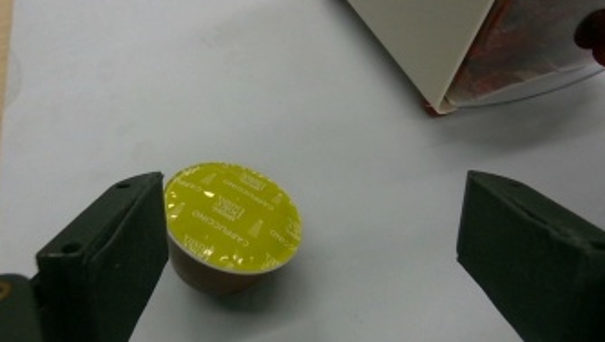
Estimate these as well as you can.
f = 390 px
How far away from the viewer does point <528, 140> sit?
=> around 21.3 cm
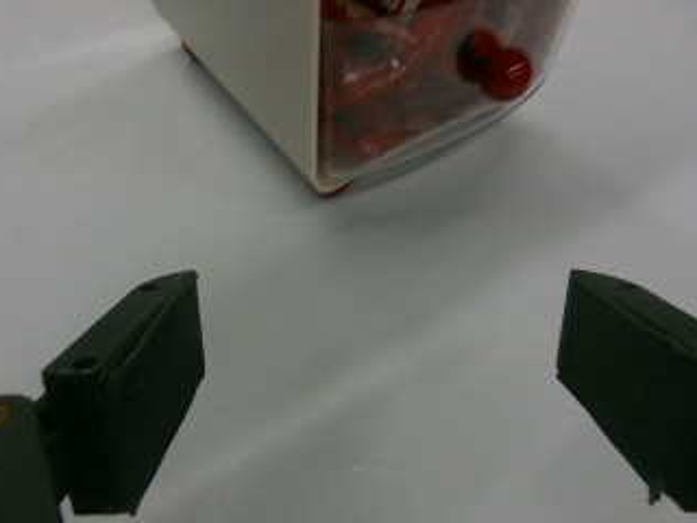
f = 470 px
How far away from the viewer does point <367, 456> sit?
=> around 13.7 cm
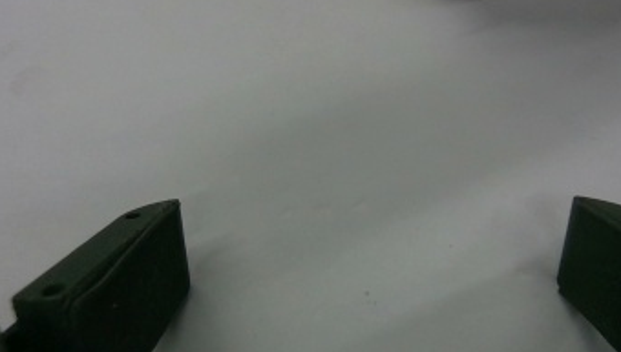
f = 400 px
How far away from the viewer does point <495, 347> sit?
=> around 8.5 cm
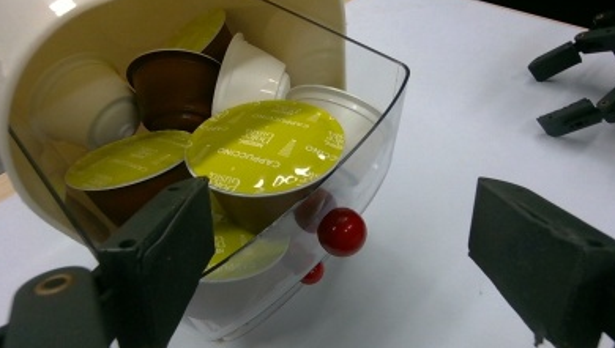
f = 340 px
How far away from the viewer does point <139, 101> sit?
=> around 17.9 cm
